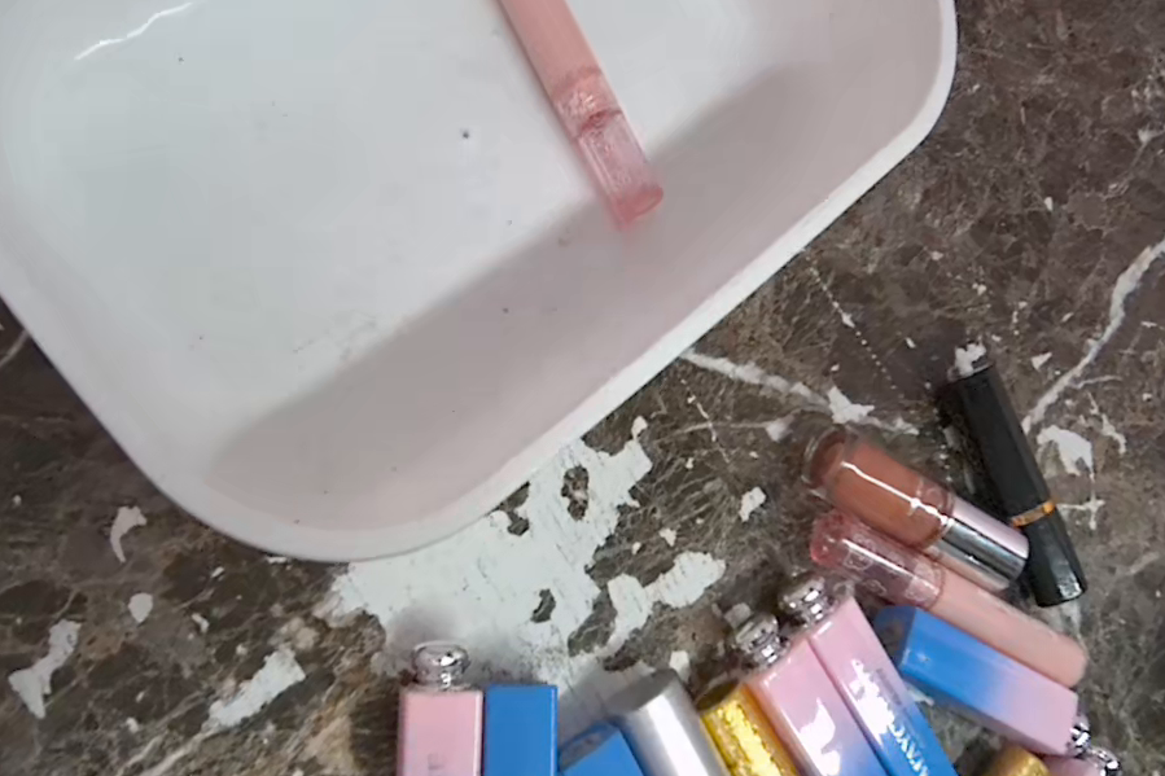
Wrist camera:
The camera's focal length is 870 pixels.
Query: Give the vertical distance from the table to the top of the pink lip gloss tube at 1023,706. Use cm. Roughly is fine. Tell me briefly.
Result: Its top is 2 centimetres up.
